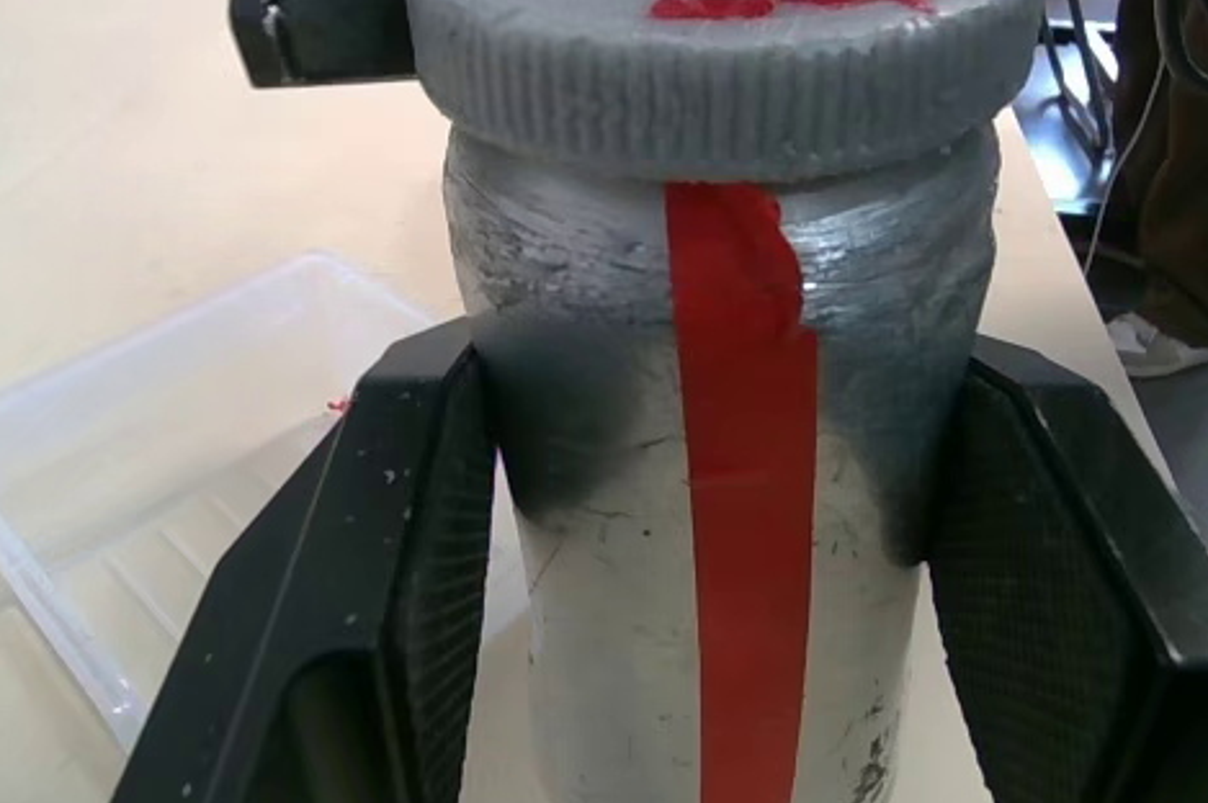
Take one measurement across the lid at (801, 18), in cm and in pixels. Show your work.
Actual size ≈ 4.3 cm
Endpoints: (413, 18), (1039, 18)
Size in the image = 1039 - 413 = 626 px
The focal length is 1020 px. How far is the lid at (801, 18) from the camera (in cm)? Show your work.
Distance from the camera = focal length × actual size / size in the image = 1020 × 4.3 / 626 = 7.0 cm
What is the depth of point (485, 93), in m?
0.067
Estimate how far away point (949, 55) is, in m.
0.063
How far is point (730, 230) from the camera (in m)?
0.065
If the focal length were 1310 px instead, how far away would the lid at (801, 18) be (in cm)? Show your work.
Distance from the camera = focal length × actual size / size in the image = 1310 × 4.3 / 626 = 9.0 cm
